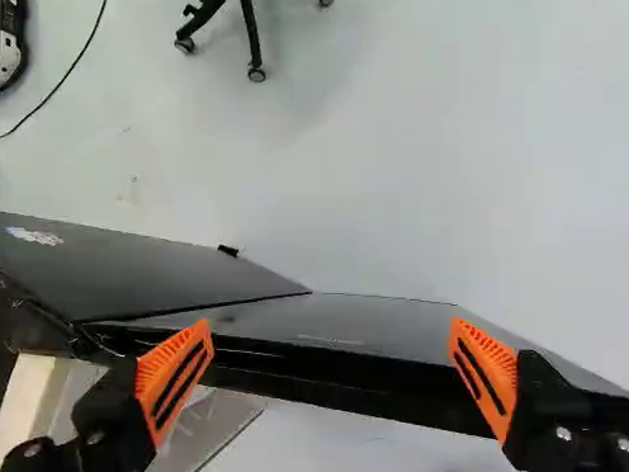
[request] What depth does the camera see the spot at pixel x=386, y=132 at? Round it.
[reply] 1.1 m.
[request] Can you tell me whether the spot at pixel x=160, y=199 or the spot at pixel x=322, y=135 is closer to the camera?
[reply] The spot at pixel x=322, y=135.
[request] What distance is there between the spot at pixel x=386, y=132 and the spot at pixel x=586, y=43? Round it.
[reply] 0.7 m.
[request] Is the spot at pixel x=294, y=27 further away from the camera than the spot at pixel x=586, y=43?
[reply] Yes.
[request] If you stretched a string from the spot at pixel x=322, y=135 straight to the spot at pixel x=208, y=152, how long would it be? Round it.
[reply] 0.5 m.
